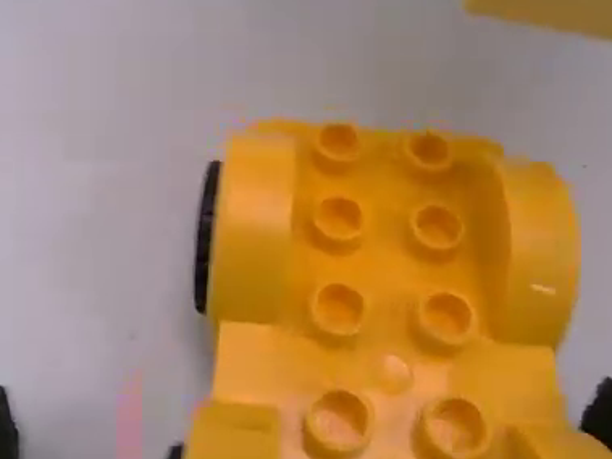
how far to strafe and how far to raise or lower to aim at the black wheel at <204, 223>
Use mm. Number only. Use signs: + is right and down.
Answer: (-14, -23)
Find the depth of the black wheel at <204, 223>. Use mm. Number only.
Answer: 102
